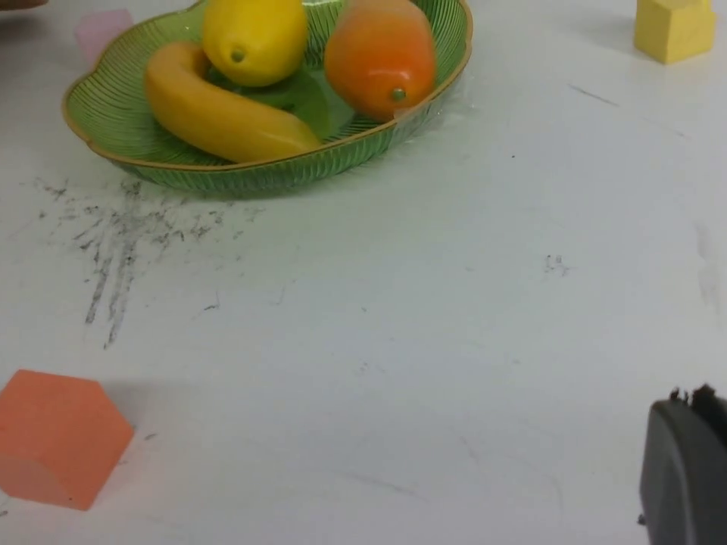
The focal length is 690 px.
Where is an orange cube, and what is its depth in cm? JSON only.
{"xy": [45, 443], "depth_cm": 23.6}
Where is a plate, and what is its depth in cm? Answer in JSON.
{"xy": [108, 118], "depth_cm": 42.1}
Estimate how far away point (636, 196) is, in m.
0.34
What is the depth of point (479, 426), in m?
0.26
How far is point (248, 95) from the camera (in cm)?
46.0
